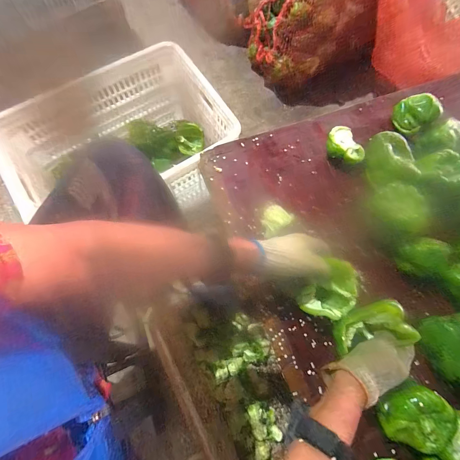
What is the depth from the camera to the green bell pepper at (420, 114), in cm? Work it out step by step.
Opposite edges: (393, 125), (438, 99)
Actual size parallel to the image plane ≈ 10.7 cm
Size in pixels = √((438 - 393)² + (125 - 99)²) = 52 px
Focal length ≈ 250 px
Distance from the camera = focal length × actual size / size in pixels = 250 × 10.7 / 52 = 51.4 cm
